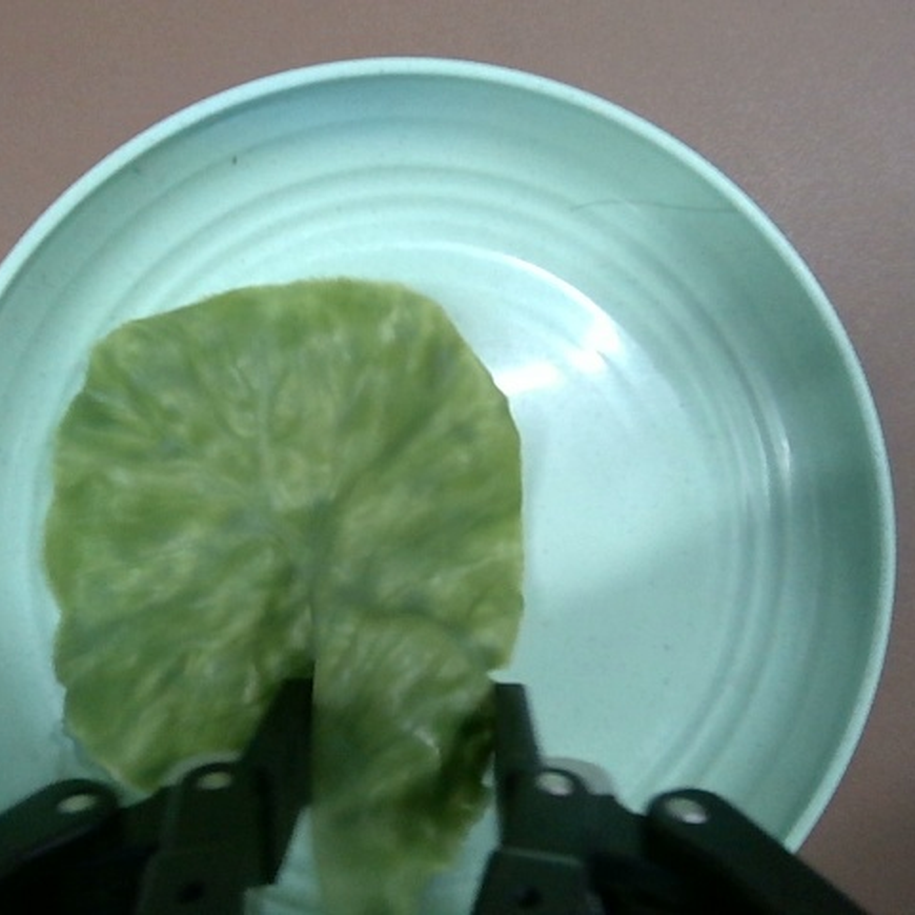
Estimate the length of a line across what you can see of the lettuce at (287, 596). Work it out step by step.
Physical size ≈ 9.6 cm
Opposite edges: (54, 596), (523, 596)
Apparent size = 523 − 54 = 469 px
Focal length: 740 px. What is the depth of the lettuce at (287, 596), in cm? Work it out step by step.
Distance from the camera = focal length × physical size / apparent size = 740 × 9.6 / 469 = 15.1 cm
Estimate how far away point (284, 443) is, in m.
0.153
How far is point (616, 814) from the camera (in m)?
0.117
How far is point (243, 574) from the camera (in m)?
0.152
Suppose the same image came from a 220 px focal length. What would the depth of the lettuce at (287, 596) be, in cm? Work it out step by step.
Distance from the camera = focal length × physical size / apparent size = 220 × 9.6 / 469 = 4.5 cm
